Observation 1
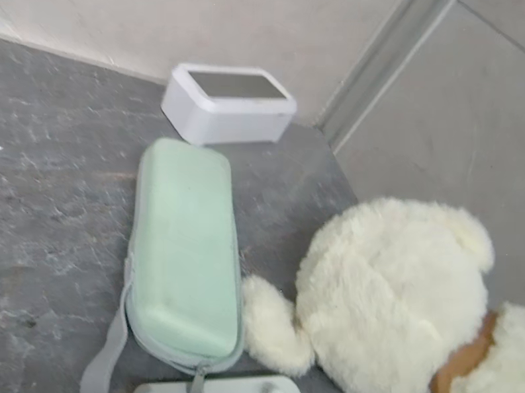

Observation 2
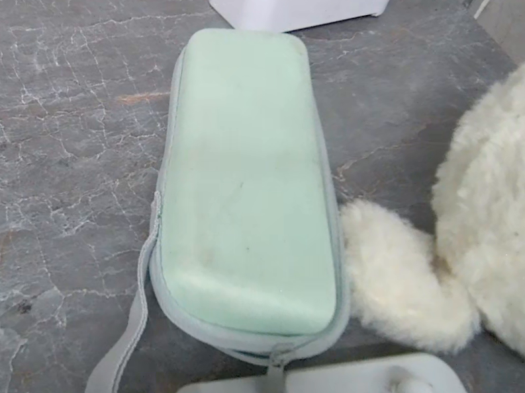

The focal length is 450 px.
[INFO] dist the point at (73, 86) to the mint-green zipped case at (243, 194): 14.0 centimeters.
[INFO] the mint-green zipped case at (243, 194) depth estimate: 19.4 centimeters.
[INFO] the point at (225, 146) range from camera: 20.6 centimeters.
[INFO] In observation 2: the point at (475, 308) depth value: 20.7 centimeters.
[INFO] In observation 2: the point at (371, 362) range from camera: 18.9 centimeters.
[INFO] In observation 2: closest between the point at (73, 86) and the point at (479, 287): The point at (479, 287).
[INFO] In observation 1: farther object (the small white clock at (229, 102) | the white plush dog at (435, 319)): The small white clock.
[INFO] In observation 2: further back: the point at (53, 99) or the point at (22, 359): The point at (53, 99).
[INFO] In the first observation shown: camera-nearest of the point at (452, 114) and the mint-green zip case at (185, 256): The mint-green zip case at (185, 256).
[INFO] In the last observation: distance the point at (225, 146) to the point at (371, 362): 9.8 centimeters.
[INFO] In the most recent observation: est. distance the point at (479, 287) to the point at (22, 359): 17.7 centimeters.
